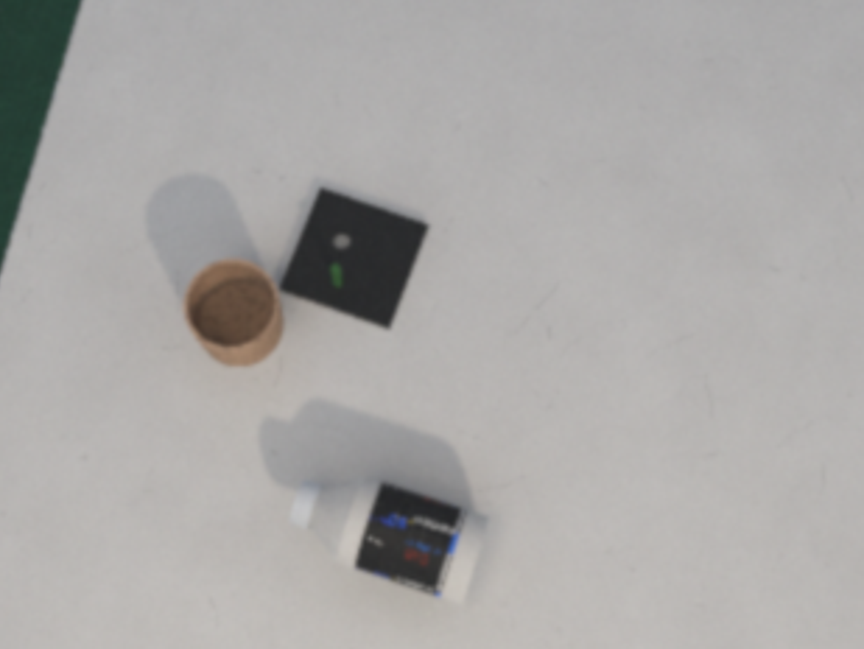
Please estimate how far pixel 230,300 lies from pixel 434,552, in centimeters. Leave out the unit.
23.8
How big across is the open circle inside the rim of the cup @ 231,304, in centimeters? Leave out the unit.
6.0
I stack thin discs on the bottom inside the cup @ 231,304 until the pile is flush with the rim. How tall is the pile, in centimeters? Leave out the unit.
4.8
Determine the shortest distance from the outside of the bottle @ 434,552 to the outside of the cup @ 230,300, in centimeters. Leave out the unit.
9.4
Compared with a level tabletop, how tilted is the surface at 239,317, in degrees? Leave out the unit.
0
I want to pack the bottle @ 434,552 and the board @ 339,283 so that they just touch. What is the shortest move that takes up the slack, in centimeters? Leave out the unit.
11.2
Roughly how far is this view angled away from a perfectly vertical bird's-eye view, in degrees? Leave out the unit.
14
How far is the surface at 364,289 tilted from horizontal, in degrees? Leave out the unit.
0
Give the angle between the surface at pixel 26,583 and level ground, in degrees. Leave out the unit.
0
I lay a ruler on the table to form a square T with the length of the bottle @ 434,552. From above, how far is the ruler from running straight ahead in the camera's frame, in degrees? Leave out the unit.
18
